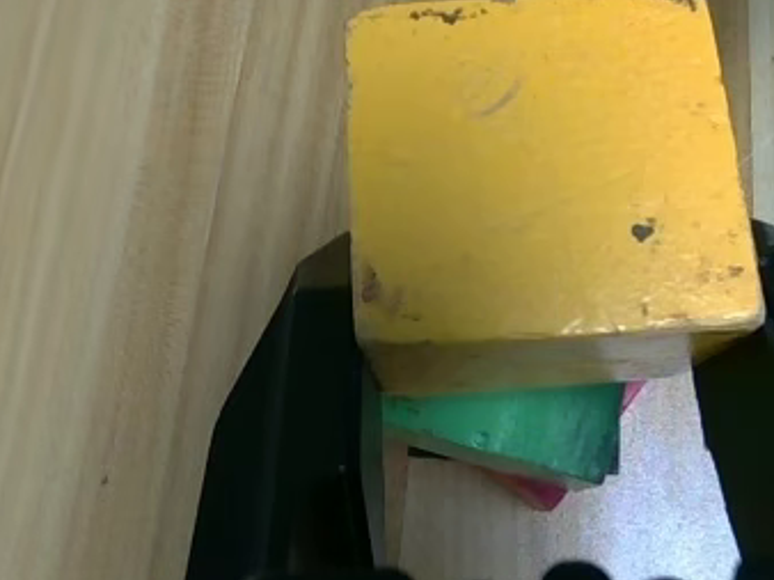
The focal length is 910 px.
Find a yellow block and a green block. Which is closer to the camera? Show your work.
Yellow block: at (553, 218), depth ≈ 9.5 cm
Green block: at (557, 436), depth ≈ 13.0 cm
Depths: 9.5 < 13.0
Answer: yellow block
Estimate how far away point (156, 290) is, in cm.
22.4
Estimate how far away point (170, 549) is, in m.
0.204
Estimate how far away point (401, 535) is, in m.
0.205
